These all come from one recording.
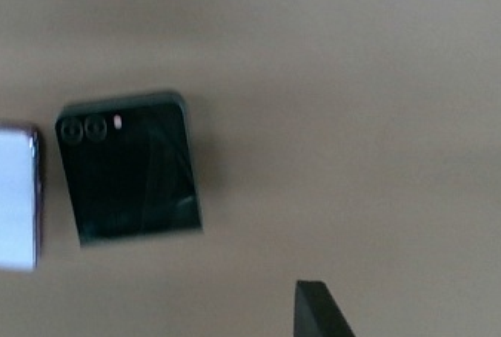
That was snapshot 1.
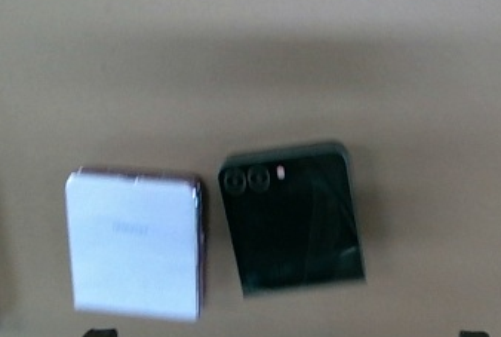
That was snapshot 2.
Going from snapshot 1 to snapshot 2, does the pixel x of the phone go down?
no
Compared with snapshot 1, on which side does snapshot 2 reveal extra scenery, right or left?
left
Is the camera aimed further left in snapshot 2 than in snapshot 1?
yes
